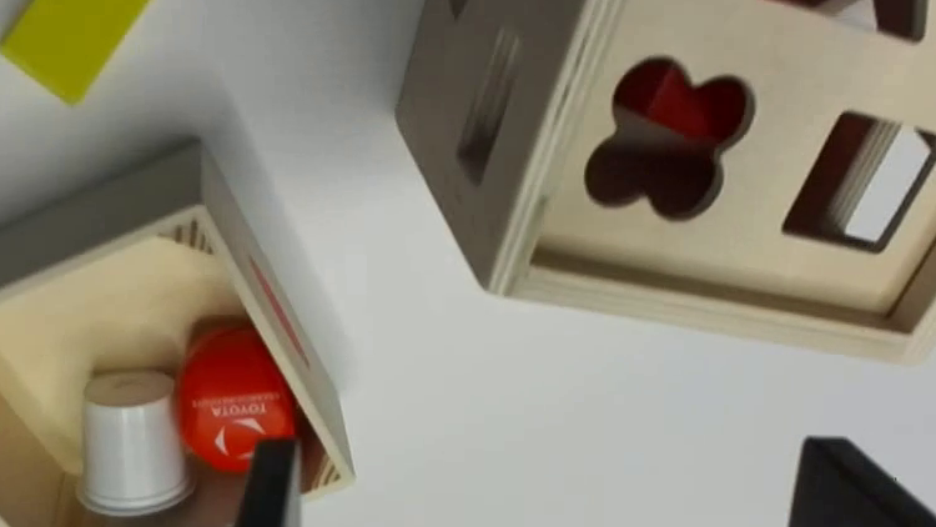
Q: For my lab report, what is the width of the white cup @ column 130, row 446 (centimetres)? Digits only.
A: 3.8
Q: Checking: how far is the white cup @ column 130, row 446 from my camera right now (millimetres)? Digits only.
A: 355
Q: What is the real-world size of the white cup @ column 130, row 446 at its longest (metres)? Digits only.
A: 0.059
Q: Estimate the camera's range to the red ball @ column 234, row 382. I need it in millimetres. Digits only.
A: 350
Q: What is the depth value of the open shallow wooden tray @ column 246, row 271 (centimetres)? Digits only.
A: 31.8
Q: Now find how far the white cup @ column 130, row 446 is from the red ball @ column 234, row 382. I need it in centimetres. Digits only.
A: 4.8
